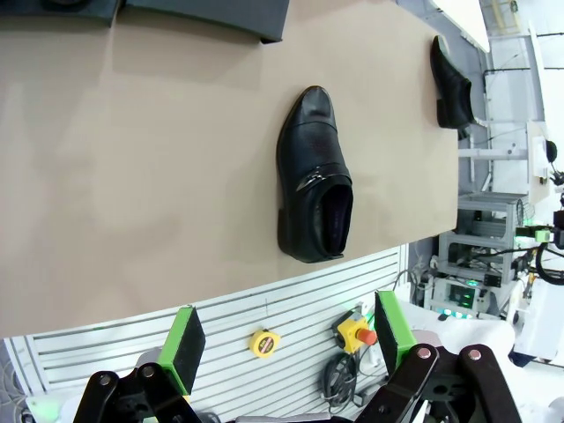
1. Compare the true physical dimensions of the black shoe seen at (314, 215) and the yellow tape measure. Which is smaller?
yellow tape measure
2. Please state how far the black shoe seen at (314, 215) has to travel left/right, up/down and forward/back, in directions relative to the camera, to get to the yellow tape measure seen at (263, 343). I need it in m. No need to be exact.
0.08 to the left / 0.27 down / 0.22 forward
